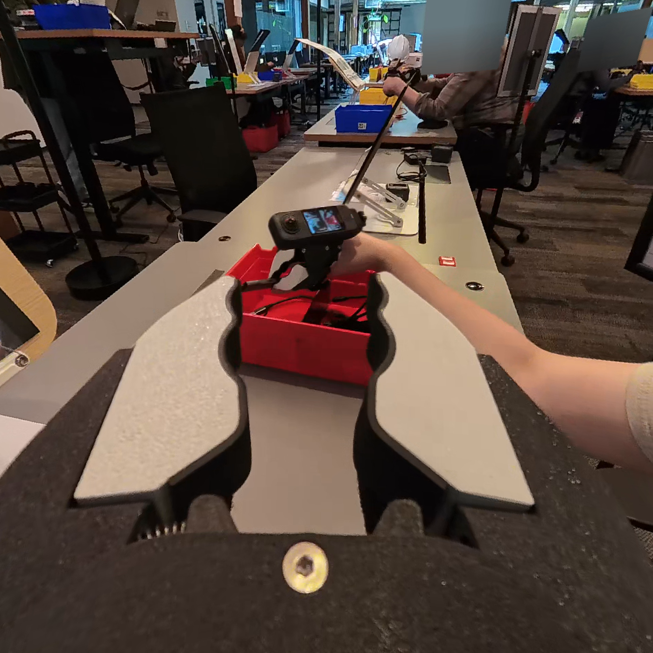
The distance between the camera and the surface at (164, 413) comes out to 7 cm.
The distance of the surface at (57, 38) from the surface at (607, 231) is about 361 cm.
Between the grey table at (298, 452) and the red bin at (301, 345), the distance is 14 cm.
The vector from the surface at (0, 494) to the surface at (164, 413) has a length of 3 cm.
